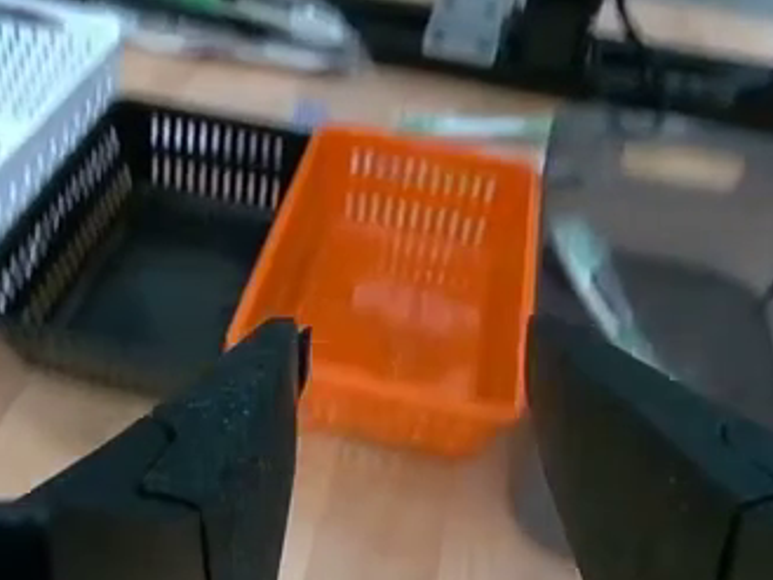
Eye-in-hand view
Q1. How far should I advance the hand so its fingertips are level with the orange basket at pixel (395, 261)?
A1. 0.264 m

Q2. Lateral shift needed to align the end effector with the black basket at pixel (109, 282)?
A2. left: 0.123 m

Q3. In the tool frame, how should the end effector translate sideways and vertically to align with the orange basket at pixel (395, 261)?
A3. right: 0.019 m / down: 0.104 m

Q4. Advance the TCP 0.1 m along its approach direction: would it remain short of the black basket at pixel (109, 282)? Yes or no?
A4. yes

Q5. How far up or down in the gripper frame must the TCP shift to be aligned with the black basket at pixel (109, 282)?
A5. down: 0.106 m

